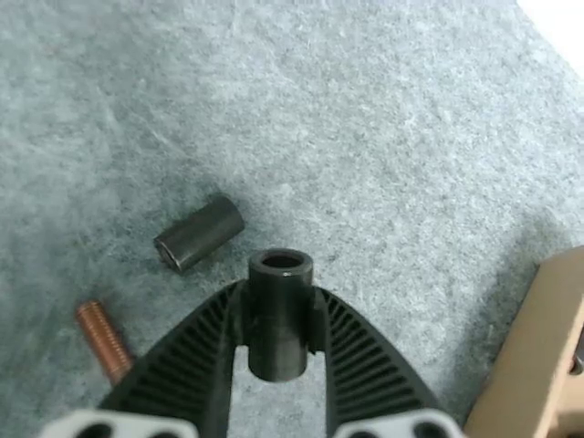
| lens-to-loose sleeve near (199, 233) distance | 0.165 m |
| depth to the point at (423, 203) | 0.228 m |
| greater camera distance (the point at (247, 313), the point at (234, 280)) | the point at (234, 280) |
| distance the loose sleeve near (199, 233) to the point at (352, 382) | 0.097 m |
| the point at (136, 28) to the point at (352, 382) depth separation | 0.111 m |
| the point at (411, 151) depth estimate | 0.238 m |
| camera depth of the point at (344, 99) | 0.233 m |
